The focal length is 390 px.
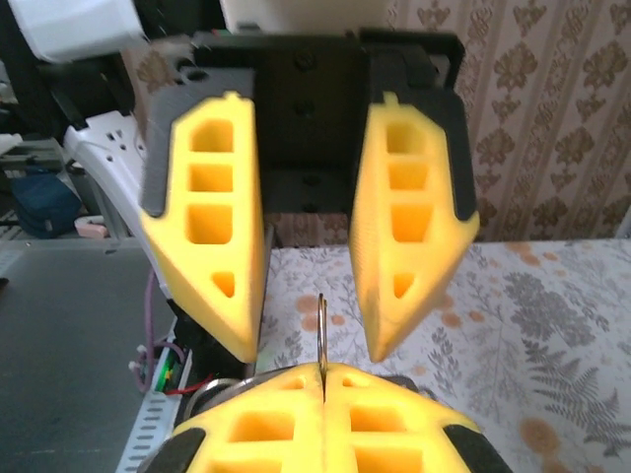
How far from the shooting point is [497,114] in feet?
2.125

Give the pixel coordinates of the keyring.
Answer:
(321, 330)

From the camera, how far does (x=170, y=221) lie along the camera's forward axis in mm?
89

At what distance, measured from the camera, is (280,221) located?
2.502 feet

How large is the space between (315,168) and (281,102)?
1.16 inches

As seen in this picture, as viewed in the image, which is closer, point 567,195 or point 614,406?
point 614,406

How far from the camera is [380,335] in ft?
0.278

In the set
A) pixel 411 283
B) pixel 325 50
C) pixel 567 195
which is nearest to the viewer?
pixel 411 283

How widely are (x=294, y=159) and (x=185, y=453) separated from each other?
0.347ft

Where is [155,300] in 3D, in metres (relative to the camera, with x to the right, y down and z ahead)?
(-0.258, 0.101, 0.607)

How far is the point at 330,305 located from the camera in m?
0.586

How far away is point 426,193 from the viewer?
0.095 metres

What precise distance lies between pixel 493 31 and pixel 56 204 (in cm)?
83.4

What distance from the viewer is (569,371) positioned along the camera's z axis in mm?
482

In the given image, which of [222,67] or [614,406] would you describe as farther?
[614,406]

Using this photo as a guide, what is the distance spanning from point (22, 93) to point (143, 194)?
366mm

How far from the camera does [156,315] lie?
0.579 meters

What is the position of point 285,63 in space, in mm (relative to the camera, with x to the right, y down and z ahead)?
(-10, -52, 115)
